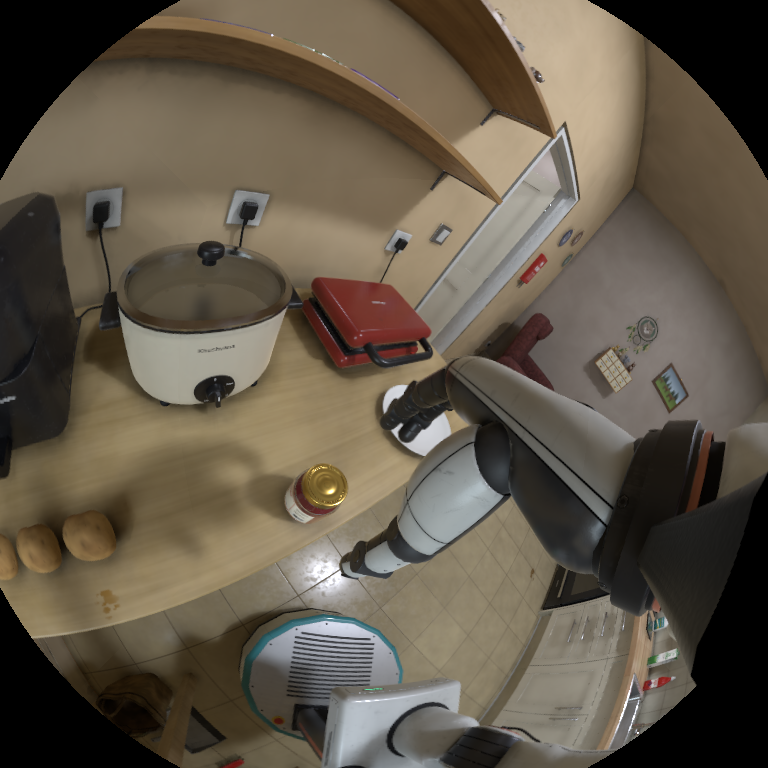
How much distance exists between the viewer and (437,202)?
739mm

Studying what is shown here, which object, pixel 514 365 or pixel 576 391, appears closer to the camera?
pixel 514 365

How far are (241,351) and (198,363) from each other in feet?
0.22

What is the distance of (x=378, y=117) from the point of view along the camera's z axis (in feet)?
1.10

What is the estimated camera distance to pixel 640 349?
1834 mm

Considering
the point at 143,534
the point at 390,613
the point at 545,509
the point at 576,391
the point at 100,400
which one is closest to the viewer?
the point at 545,509

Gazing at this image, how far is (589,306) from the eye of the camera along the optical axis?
7.162 feet

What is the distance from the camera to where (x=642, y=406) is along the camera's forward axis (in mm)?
1897

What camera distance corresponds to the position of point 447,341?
212.6 cm

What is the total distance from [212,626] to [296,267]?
140.4 centimetres

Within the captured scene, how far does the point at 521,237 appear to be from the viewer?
1.50 m

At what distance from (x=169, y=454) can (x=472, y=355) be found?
3.03 metres

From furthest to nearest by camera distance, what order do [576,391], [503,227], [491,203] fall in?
1. [576,391]
2. [503,227]
3. [491,203]

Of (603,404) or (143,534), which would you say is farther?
(603,404)

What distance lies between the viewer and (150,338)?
228 millimetres

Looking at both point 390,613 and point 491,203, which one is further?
point 390,613

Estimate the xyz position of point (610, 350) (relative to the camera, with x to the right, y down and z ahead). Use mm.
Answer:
(2359, -349, 1994)

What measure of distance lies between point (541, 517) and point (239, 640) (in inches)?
51.46

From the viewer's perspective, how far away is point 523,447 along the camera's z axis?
3.20 inches

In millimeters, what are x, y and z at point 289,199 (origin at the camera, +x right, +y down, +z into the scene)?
(-225, -439, 487)

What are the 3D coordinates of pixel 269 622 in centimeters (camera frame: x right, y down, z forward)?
(-44.7, 93.1, 64.8)

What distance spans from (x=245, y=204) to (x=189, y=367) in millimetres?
379
